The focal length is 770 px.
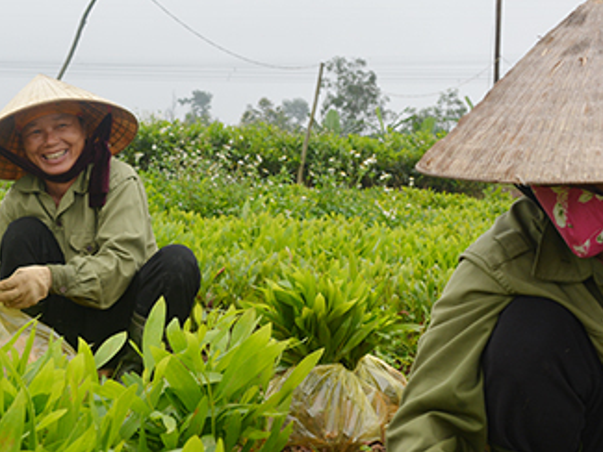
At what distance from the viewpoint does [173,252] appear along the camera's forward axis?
2856 mm

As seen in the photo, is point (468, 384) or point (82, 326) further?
point (82, 326)

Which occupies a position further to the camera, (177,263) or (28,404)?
(177,263)

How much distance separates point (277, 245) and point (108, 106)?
1.33m

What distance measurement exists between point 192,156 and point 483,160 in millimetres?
9436

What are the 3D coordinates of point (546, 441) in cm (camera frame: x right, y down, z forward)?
(47, 41, 144)

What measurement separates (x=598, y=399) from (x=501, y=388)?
0.76 ft

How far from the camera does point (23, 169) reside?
310 centimetres

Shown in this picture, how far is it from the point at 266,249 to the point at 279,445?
7.77 feet

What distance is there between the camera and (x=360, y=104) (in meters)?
40.4

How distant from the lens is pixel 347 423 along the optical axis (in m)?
2.60

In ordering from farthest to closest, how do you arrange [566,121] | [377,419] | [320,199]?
[320,199], [377,419], [566,121]

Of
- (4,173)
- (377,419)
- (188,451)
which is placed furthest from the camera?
(4,173)

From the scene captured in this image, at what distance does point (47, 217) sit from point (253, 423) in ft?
5.21

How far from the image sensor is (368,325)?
2.73 metres

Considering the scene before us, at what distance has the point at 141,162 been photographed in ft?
43.2

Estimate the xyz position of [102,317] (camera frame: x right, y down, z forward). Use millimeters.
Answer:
(-775, 360, 3006)

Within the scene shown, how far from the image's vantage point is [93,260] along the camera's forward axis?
2.76 metres

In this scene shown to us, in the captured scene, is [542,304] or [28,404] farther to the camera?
[542,304]

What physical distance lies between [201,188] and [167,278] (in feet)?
17.3

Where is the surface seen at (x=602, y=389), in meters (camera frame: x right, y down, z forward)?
(0.61, 0.33, 1.54)

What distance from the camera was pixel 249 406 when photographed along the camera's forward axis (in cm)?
166

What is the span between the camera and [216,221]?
206 inches
